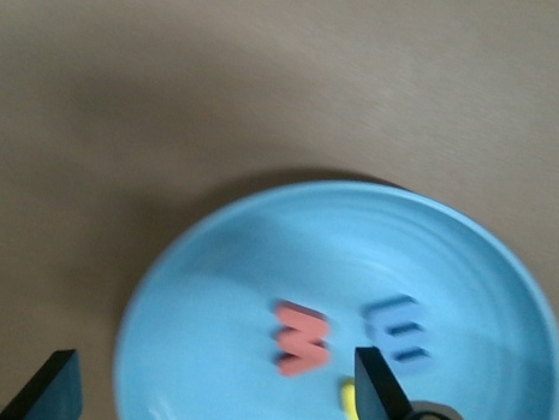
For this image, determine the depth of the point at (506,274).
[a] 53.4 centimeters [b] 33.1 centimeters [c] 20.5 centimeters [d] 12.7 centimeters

c

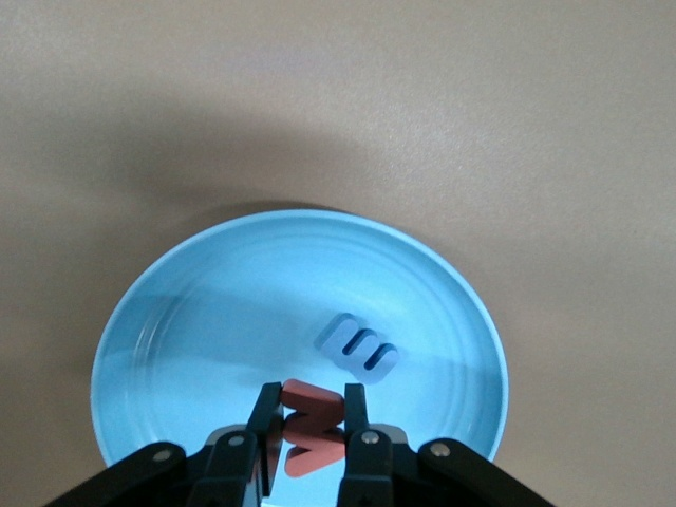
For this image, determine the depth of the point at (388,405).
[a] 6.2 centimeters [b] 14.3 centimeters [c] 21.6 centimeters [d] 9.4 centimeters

c

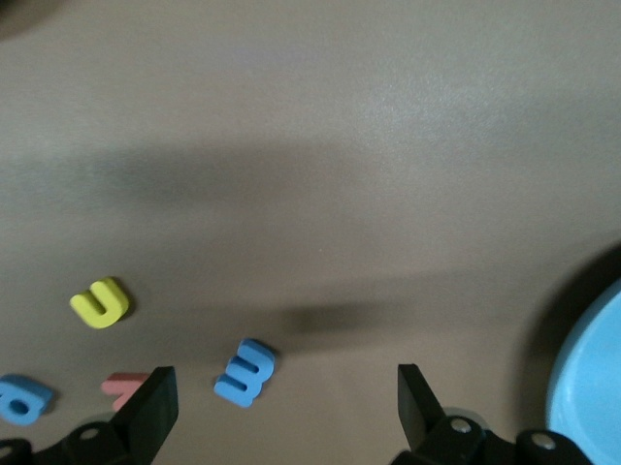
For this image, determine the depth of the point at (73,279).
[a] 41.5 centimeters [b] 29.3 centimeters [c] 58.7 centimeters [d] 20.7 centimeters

d

